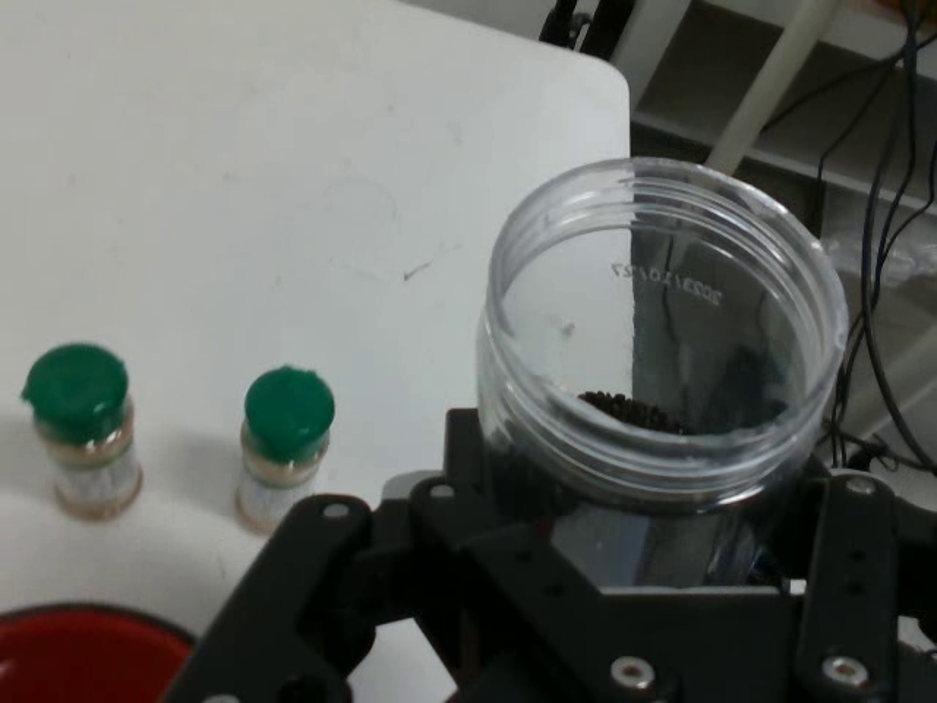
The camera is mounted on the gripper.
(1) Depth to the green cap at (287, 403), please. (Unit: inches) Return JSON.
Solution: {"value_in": 14.1}
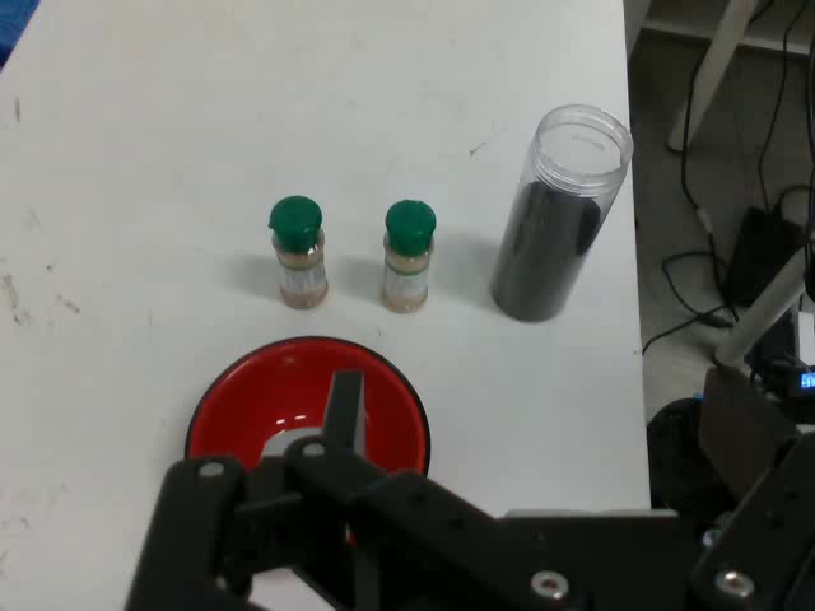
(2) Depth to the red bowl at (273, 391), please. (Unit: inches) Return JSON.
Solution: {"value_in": 21.2}
